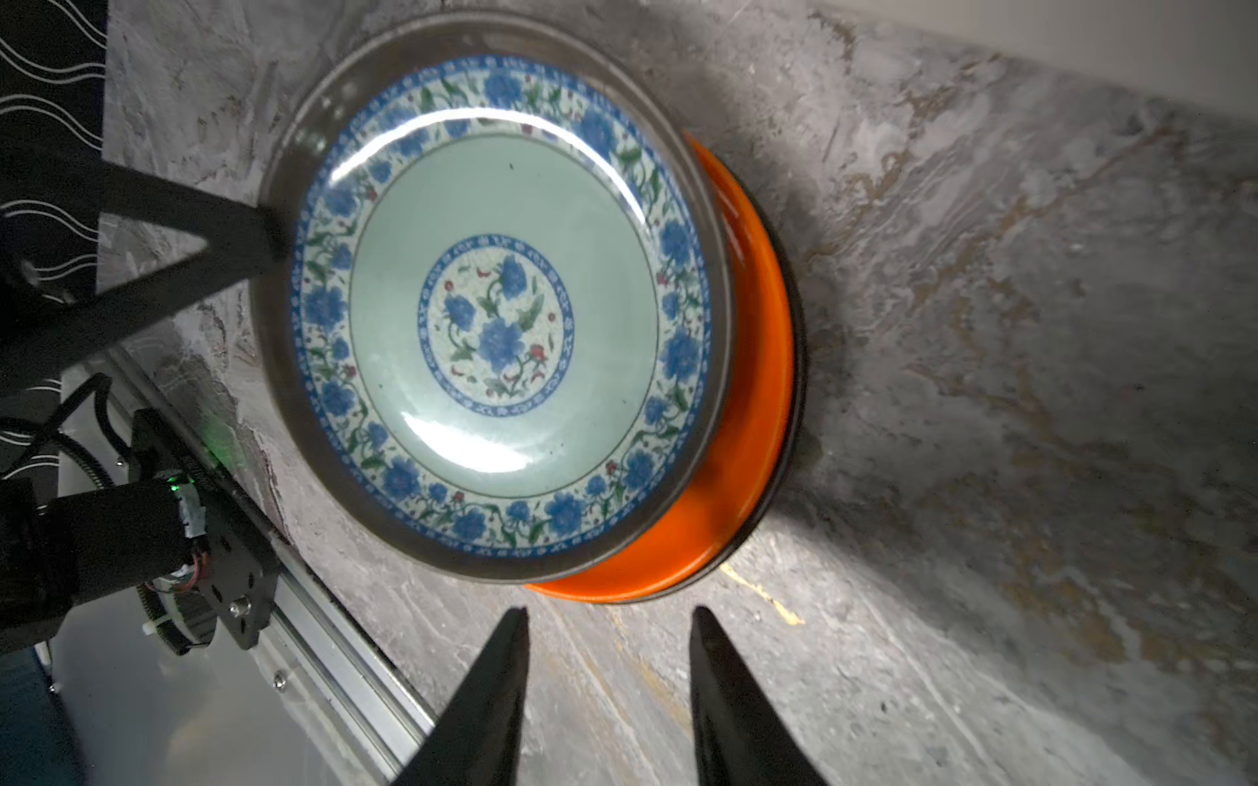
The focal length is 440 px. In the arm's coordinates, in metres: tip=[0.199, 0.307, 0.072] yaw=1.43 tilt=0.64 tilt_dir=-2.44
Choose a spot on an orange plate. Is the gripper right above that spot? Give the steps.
Orange plate: at (688, 538)
Going straight down, the gripper lands at: (672, 551)
Error right in the picture: about 0.004 m
Error up in the picture: about 0.005 m
Picture right, in the arm's axes = (cos(yaw), sin(yaw)) = (cos(1.43), sin(1.43)) = (0.140, 0.990)
Picture up, in the arm's axes = (-sin(yaw), cos(yaw)) = (-0.990, 0.140)
Move = error right * picture right + error up * picture up = 0.004 * (0.140, 0.990) + 0.005 * (-0.990, 0.140) = (-0.004, 0.005) m
Goal = tip + move = (0.199, 0.307) + (-0.004, 0.005) = (0.195, 0.312) m
Length of the move = sqrt((-0.004)^2 + 0.005^2) = 0.006 m
Lined up (within 0.02 m)? 0.006 < 0.02, so yes
